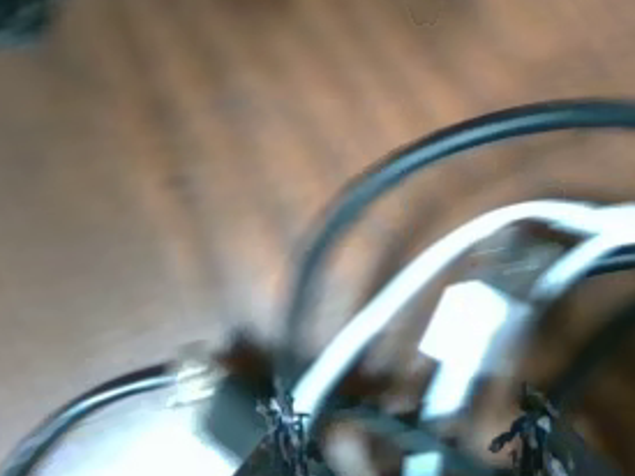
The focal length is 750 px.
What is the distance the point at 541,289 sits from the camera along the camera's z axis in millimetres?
144

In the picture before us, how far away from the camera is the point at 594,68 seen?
0.147 meters

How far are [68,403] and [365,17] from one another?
0.107 meters

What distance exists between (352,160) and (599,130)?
5.1 cm

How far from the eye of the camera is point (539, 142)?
0.148 meters

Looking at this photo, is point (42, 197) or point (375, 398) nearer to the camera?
point (375, 398)

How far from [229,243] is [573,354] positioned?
2.96 inches

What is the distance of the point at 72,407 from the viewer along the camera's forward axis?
171mm

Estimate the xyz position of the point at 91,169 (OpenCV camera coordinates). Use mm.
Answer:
(-51, -16, 177)

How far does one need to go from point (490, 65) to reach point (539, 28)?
0.041 ft

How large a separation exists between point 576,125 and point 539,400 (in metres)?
0.055

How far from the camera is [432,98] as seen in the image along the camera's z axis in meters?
0.156

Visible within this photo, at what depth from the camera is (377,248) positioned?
15.5cm

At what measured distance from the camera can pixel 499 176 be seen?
15.0 centimetres

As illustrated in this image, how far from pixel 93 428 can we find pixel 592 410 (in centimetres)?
10.5

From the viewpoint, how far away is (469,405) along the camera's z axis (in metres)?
0.146

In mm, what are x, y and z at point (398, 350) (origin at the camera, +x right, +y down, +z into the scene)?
(17, 23, 152)

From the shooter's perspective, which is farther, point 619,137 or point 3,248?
point 3,248

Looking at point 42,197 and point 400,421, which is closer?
point 400,421

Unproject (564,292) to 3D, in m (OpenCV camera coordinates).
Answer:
(0.049, 0.011, 0.144)

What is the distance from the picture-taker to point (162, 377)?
16.6cm
